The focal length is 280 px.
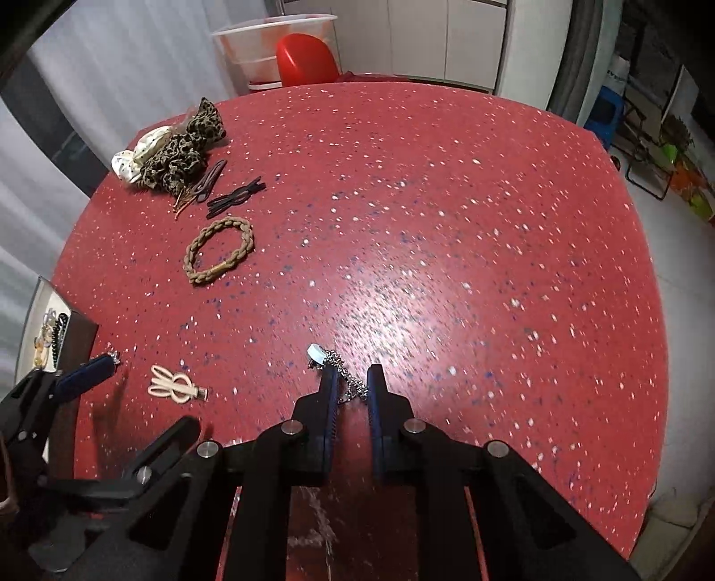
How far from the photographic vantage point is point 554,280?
143mm

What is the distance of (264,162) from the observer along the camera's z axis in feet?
0.699

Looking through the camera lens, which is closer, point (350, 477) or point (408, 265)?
point (350, 477)

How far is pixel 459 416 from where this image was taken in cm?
12.5

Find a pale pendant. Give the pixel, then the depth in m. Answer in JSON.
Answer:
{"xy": [316, 353], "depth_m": 0.141}

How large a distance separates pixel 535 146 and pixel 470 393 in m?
0.241

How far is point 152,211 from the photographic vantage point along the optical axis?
21.8 cm

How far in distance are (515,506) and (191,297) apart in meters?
0.204

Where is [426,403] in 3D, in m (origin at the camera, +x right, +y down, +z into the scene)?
(0.039, 0.050, 0.130)

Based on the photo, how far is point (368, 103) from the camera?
23.6 centimetres

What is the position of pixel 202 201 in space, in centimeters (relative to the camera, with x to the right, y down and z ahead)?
(-13.1, -9.1, 20.7)

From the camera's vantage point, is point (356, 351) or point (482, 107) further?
point (482, 107)

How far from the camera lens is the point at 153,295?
0.178 m

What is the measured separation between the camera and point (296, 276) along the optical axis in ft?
0.543

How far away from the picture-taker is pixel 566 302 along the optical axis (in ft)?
0.449

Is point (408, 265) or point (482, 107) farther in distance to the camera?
point (482, 107)

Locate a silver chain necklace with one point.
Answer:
[346,380]

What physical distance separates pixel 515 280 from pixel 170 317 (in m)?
0.234

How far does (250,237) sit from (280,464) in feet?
0.493
